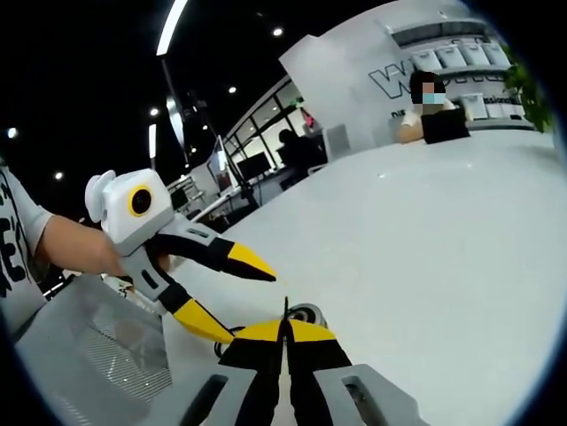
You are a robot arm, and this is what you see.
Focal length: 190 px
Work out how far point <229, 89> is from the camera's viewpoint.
257.4 cm
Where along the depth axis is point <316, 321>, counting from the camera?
13.5 cm
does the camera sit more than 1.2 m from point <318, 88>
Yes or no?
yes
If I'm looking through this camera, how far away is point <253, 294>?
24.1 cm
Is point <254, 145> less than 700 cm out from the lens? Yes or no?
yes
